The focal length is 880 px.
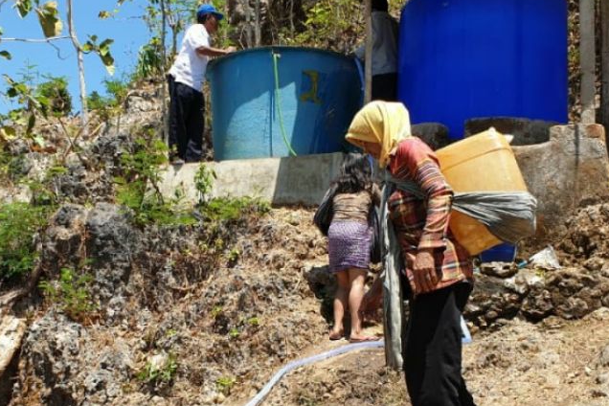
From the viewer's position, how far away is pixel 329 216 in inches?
265

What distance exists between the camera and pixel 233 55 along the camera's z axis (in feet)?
26.6

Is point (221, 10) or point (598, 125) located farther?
point (221, 10)

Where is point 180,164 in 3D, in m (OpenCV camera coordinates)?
(-1.19, -0.37, 8.35)

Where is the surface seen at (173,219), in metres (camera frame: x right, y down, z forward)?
(-1.20, 0.15, 7.96)

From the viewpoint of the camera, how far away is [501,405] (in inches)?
202

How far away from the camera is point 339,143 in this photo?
8.31 meters

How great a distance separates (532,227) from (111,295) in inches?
188

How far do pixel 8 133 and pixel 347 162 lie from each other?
4634mm

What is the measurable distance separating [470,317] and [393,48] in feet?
8.97

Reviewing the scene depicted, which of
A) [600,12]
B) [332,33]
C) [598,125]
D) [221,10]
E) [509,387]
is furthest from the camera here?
[221,10]

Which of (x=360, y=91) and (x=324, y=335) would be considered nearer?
(x=324, y=335)

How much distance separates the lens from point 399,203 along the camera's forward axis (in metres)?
4.17

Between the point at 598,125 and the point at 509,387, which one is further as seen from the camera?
the point at 598,125

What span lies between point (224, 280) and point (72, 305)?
154 cm

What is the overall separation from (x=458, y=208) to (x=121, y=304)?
180 inches

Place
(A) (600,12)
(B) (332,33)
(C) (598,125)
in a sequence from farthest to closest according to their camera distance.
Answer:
(B) (332,33), (A) (600,12), (C) (598,125)

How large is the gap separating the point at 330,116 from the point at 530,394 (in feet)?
12.1

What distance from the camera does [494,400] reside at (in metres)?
5.24

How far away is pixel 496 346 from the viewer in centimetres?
592

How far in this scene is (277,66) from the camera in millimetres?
7948

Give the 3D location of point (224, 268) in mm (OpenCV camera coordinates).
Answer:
(-703, 576, 7660)

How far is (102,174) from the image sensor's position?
9.67 metres
